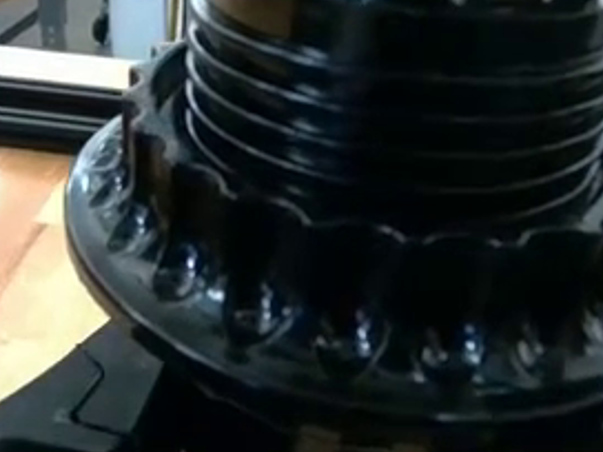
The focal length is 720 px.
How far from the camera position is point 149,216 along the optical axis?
0.215 feet

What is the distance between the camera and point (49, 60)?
0.597m

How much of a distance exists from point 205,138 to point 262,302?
1.6 cm

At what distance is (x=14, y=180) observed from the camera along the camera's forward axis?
44.2 cm

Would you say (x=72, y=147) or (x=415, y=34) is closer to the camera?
(x=415, y=34)

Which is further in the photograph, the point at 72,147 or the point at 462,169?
the point at 72,147

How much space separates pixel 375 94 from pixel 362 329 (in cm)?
1.9

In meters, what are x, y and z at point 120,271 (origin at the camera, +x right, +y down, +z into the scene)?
(-0.016, 0.004, 0.064)

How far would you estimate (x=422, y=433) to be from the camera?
0.055 m

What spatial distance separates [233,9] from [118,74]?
0.558 metres

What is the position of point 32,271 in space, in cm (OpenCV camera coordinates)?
(-14.2, 2.4, 37.2)

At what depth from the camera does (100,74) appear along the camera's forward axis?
0.581 m

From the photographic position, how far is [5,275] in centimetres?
36.6

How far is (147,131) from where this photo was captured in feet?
0.214

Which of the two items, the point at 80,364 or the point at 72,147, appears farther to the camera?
the point at 72,147

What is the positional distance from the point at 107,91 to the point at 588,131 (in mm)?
501

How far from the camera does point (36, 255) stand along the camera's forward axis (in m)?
0.383

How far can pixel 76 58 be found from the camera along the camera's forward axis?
609 mm

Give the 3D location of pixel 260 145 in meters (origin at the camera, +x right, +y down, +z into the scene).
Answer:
(-0.004, -0.007, 0.060)

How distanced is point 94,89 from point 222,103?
0.495 metres
